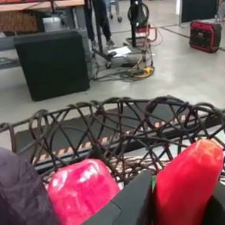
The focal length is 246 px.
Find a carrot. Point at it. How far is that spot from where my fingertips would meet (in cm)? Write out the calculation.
Where the fingertips would meet: pixel (172, 181), depth: about 11.0 cm
Carrot: pixel (182, 197), depth: about 7.9 cm
Forward = object depth - fingertip depth = 7.9 - 11.0 = -3.1 cm
Right of the fingertips: about 0.0 cm
Down from the fingertips: about 0.0 cm
Total distance = sqrt(forward^2 + right^2 + down^2) = sqrt((-3.1)^2 + 0.0^2 + 0.0^2) = 3.1 cm
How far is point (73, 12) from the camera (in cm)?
261.6
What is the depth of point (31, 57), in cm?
220.1
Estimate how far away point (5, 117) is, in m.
2.14
